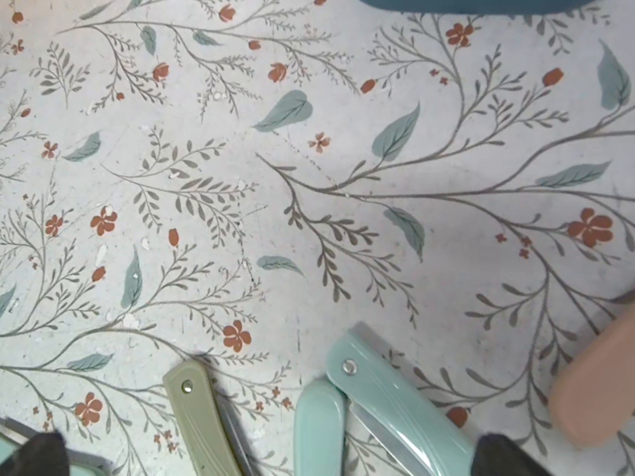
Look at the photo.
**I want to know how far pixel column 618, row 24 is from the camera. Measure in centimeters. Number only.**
21.4

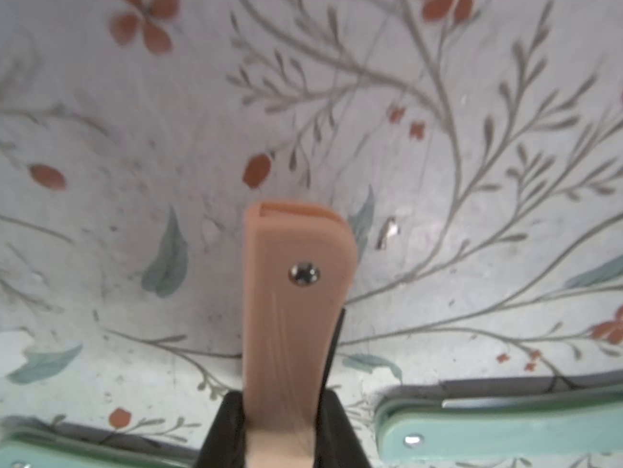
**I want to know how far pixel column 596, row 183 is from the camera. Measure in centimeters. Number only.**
7.9

